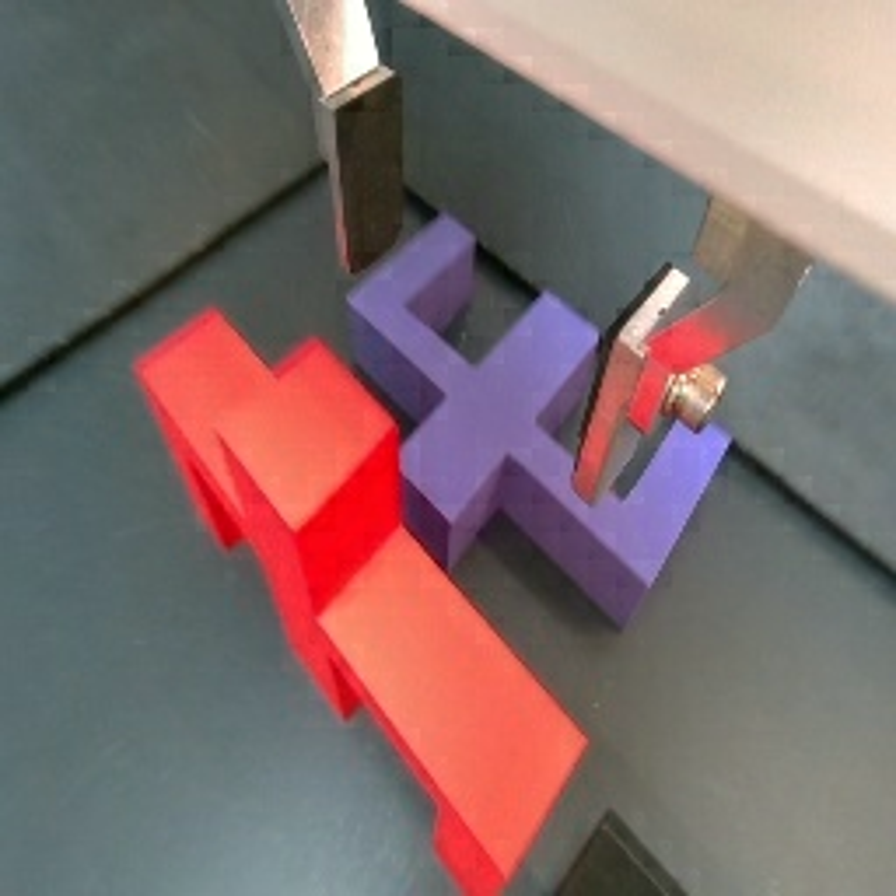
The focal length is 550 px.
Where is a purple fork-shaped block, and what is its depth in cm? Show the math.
Pixel: (484, 442)
Endpoints: (351, 313), (662, 562)
Span in the image = √((662 - 351)² + (562 - 313)²) = 398 px
Physical span ≈ 15.1 cm
Depth = focal length · physical span / span in the image = 550 · 15.1 / 398 = 20.9 cm
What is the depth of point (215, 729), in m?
0.191
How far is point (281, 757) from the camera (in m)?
0.188
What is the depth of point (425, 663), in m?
0.135
